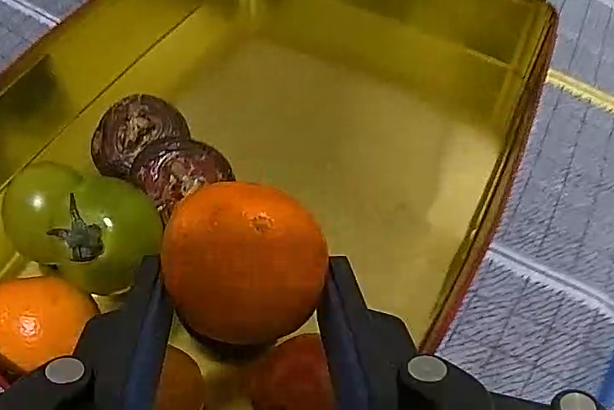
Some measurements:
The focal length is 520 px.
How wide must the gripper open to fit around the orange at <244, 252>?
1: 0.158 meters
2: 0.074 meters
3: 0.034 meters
3
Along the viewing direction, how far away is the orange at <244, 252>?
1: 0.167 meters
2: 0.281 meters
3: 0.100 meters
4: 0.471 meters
3
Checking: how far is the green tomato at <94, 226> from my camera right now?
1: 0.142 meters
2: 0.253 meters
1
